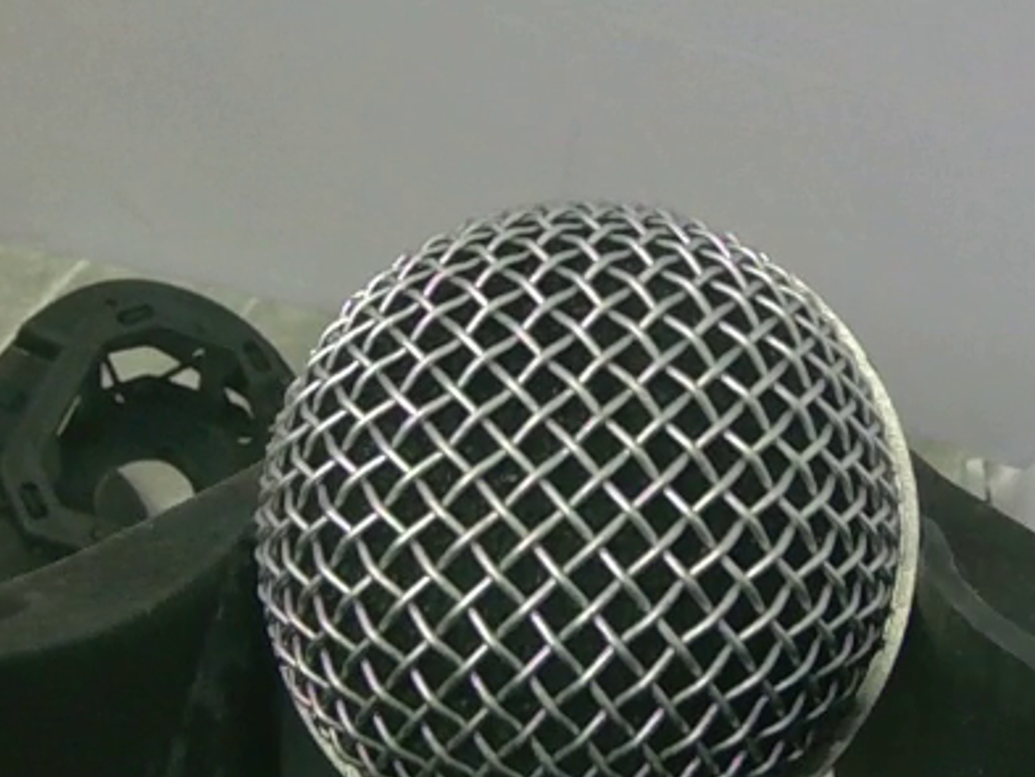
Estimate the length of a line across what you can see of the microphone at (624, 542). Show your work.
Physical span: about 5.1 cm
Edge pixels: (259, 542), (915, 542)
Span in the image = 915 - 259 = 656 px
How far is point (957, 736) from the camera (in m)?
0.077
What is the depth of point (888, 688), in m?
0.096
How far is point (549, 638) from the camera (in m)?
0.078
